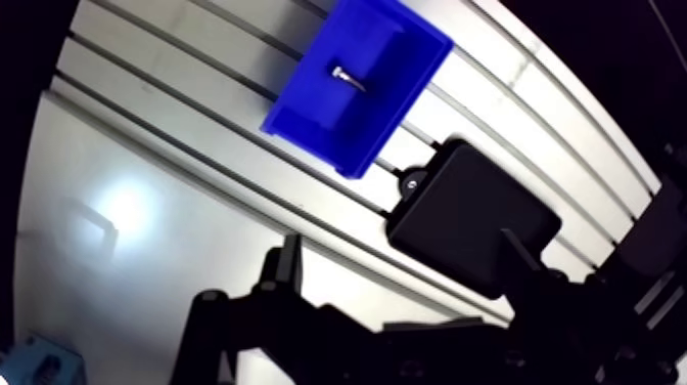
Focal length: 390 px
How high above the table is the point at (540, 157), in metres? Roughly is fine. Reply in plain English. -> Its height is 0.00 metres.
